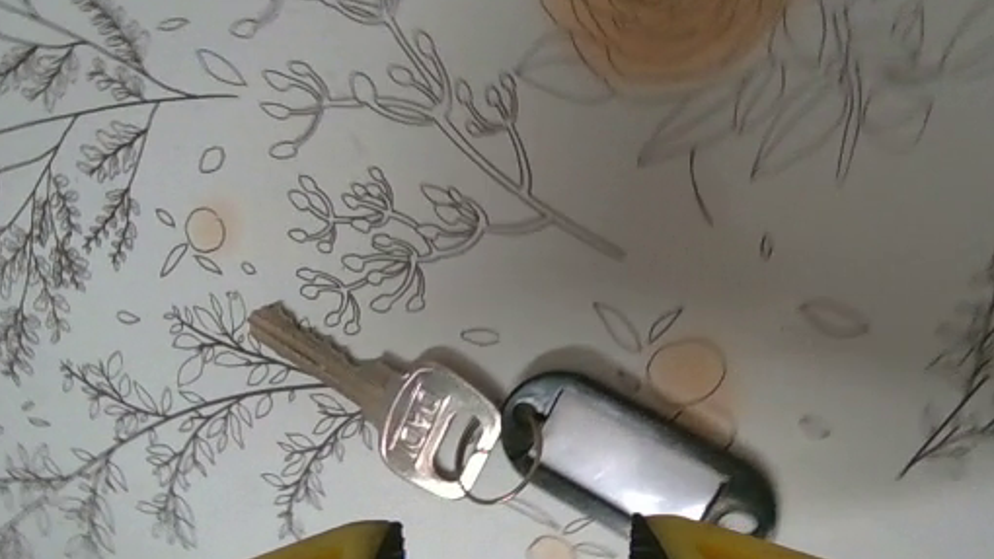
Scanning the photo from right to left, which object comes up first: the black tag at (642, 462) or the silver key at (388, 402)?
the black tag
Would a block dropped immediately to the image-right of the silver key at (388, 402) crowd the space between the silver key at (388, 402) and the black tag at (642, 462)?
yes
